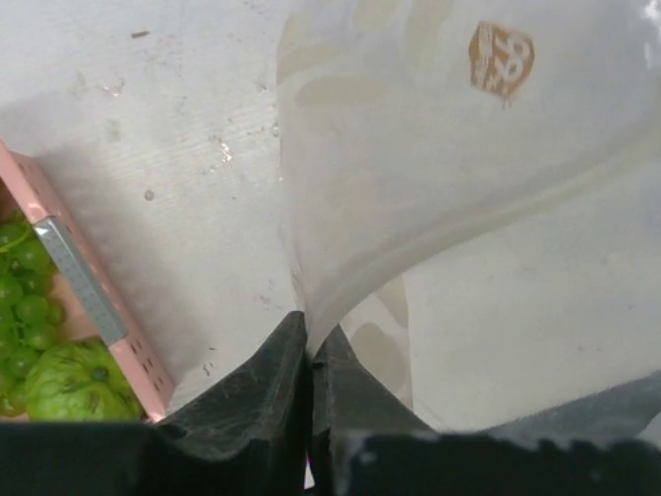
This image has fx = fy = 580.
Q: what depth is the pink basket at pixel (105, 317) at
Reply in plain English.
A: Depth: 330 millimetres.
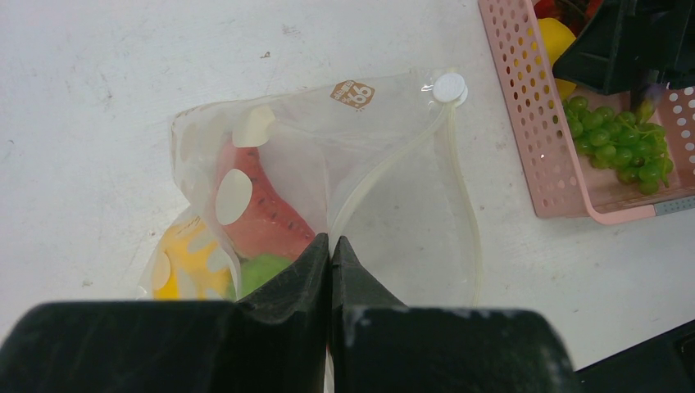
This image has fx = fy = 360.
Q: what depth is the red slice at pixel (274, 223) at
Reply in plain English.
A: Depth: 194 millimetres.
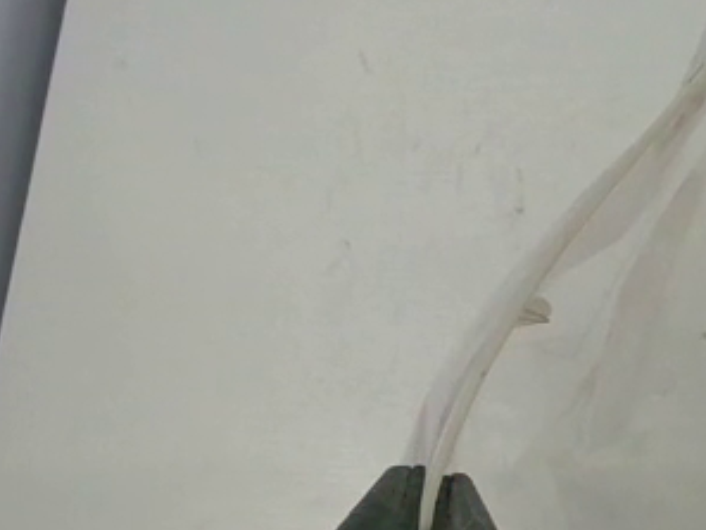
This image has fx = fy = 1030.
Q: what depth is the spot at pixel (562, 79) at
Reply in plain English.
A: Depth: 590 millimetres.
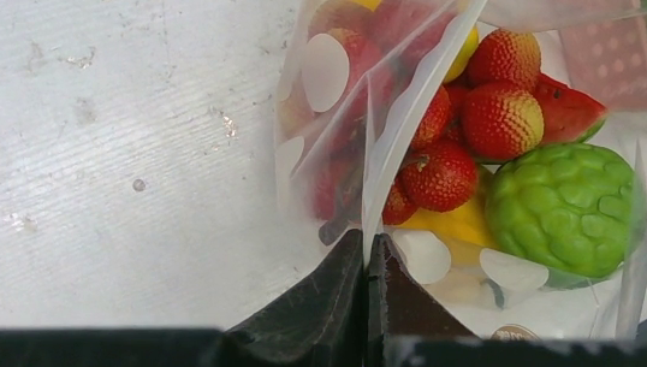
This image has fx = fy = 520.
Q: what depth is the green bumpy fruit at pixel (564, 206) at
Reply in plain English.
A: Depth: 234 millimetres.
